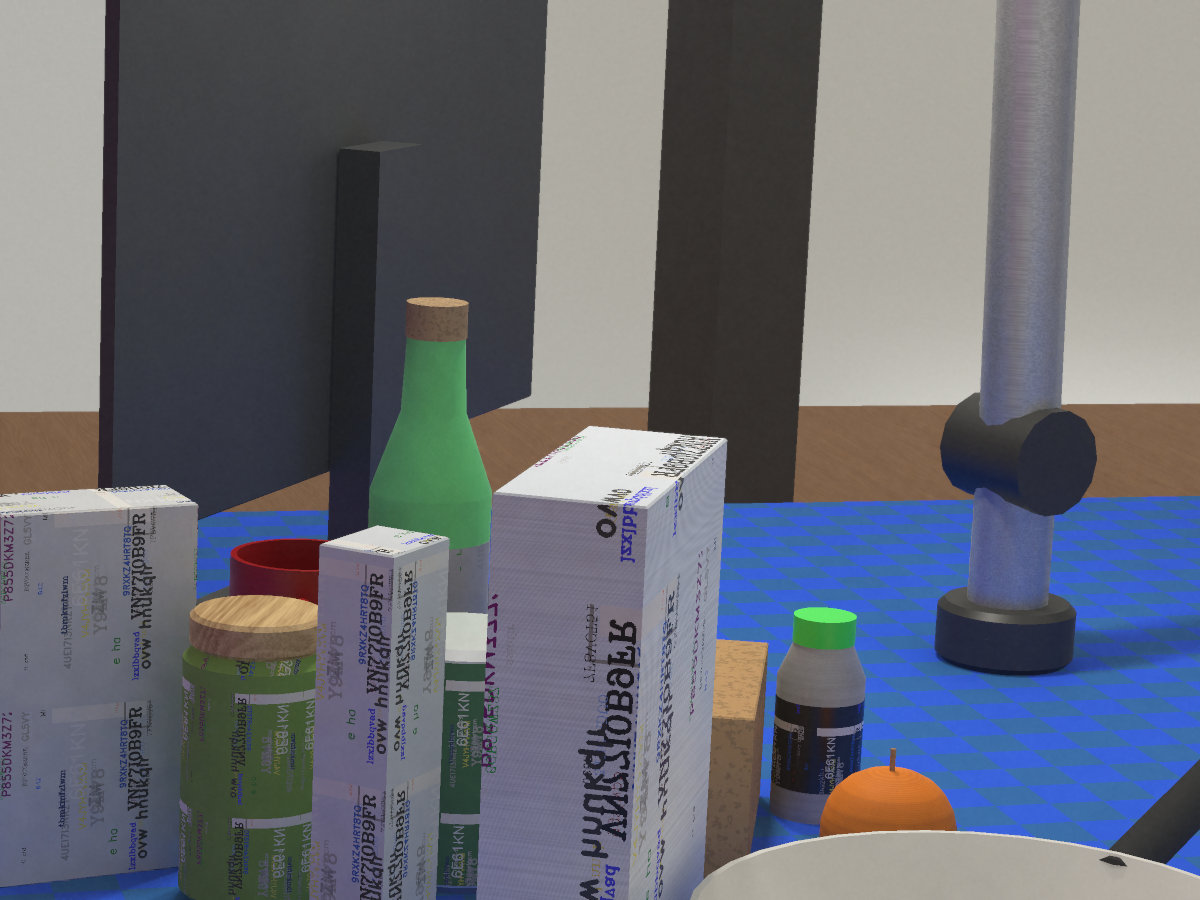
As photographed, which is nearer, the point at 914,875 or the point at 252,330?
the point at 914,875

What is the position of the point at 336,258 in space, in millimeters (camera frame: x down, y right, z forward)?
(-106, -146, 1748)

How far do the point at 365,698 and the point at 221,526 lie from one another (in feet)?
2.710

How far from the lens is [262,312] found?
1.677 metres

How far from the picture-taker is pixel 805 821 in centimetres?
149.9

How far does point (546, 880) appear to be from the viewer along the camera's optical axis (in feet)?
3.919

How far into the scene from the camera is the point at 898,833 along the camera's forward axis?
1346mm

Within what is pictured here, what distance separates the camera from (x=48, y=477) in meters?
5.248

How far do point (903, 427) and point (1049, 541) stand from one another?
4.272 metres

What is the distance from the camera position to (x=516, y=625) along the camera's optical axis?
1179 mm

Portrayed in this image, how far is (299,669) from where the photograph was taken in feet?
4.326

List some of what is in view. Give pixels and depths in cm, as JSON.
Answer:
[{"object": "jar", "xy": [247, 749], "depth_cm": 131.6}]

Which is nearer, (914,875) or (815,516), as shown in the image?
(914,875)

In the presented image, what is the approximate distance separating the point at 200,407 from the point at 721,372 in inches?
103.20

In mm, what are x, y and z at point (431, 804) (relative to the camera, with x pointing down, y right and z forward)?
(145, -69, 1289)

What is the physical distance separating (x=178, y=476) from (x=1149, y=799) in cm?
51.6

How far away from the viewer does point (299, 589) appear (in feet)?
5.036

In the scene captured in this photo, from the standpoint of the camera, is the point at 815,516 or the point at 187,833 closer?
the point at 187,833
